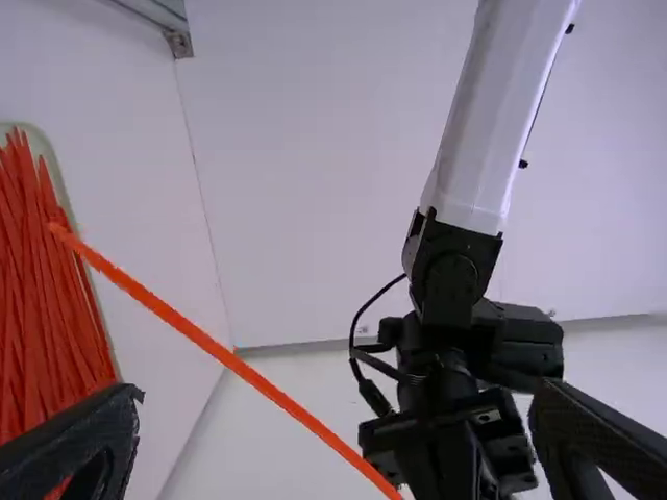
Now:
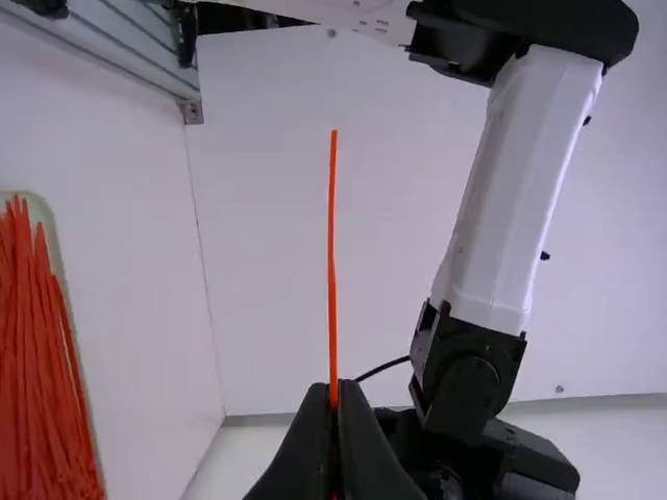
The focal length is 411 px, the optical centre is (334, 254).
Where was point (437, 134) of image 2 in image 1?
[434, 62]
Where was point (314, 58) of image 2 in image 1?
out of view
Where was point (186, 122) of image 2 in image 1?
[175, 56]
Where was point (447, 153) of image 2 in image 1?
[444, 81]
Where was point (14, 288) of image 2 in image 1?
[25, 218]
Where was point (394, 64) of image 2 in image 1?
out of view
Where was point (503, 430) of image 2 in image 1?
moved
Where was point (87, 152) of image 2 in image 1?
[78, 85]
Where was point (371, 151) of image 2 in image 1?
[367, 81]
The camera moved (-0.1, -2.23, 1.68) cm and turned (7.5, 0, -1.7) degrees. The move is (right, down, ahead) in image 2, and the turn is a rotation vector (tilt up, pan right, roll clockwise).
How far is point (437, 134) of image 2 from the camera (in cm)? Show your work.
In image 1: (434, 62)
Lens distortion: small
Without the rotation = (434, 62) rotated by (-7.5, 0, 1.7) degrees = (434, 127)
Shift in y = 127 - 134 = -7 px, too small to triangulate
Estimated depth ≈ 77.5 cm
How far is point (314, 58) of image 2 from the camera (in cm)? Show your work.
In image 1: out of view, so can't triangulate
Estimated depth ≈ 76.2 cm
